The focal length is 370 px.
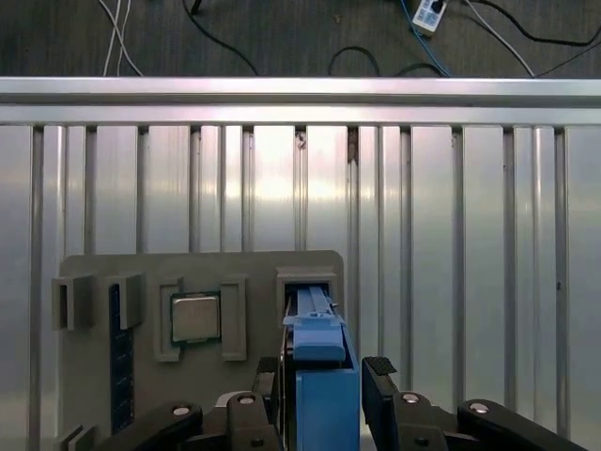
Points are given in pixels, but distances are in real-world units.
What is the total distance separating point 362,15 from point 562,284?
3.622 ft

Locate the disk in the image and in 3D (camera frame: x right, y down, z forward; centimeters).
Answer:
(324, 395), at (0.9, 5.4, 12.1)

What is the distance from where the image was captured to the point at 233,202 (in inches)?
11.06

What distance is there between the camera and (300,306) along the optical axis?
186 mm

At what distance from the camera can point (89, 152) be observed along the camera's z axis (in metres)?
0.284

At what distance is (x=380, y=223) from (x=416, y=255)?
0.119 feet

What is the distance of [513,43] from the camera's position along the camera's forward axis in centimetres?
114.6

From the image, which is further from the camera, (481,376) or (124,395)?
(481,376)

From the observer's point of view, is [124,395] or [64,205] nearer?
[124,395]

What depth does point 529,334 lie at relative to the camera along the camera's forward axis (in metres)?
0.282

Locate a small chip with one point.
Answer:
(195, 318)

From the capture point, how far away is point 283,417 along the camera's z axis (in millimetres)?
128

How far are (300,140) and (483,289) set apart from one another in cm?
18.0

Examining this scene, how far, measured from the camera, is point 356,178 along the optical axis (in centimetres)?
28.9

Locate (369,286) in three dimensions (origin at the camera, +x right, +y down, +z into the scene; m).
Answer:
(0.054, 0.042, 0.281)

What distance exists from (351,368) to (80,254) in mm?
241

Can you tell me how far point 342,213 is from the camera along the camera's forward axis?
28.2 centimetres

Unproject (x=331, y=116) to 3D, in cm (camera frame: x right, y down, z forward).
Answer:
(2.6, -8.6, 28.3)
